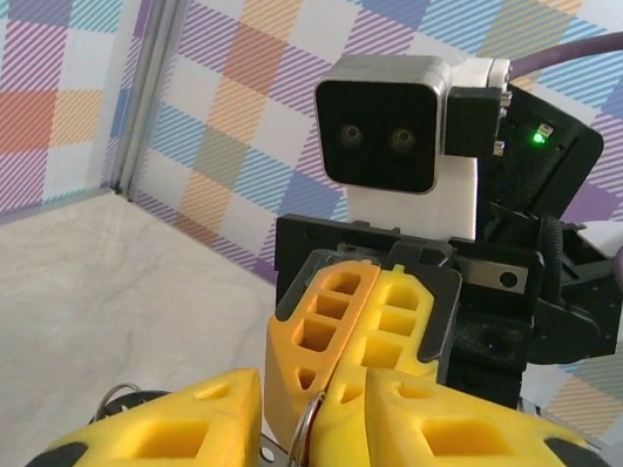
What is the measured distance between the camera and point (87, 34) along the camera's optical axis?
0.636 meters

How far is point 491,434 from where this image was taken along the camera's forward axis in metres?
0.068

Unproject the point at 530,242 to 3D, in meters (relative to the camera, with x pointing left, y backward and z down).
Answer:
(-0.114, -0.238, 0.004)

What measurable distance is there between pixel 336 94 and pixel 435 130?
3.4 cm

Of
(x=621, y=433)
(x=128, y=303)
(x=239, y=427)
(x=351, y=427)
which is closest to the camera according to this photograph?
(x=239, y=427)

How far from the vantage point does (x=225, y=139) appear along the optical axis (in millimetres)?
783

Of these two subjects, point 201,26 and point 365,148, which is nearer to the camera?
point 365,148

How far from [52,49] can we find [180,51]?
0.215 m

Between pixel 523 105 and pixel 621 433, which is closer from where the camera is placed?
pixel 523 105

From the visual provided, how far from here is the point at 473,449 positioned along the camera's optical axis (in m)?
0.072

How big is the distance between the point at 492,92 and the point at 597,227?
0.202m

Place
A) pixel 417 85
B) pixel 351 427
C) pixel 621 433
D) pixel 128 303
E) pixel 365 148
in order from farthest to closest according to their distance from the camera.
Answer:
pixel 621 433
pixel 128 303
pixel 365 148
pixel 417 85
pixel 351 427

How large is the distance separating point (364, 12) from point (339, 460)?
0.663 m

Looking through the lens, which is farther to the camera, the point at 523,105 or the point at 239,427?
the point at 523,105

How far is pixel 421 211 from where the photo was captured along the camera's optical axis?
17.7 centimetres

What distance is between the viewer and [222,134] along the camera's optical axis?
0.782 m

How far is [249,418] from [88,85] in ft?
2.415

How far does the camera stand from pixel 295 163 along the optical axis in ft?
2.479

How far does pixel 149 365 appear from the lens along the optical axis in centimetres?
50.3

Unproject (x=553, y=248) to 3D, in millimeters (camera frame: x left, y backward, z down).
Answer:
(-122, -232, 7)

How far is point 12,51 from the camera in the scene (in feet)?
1.795

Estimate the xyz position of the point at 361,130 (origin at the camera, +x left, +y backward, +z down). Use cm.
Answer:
(-1.7, -15.6, -3.5)
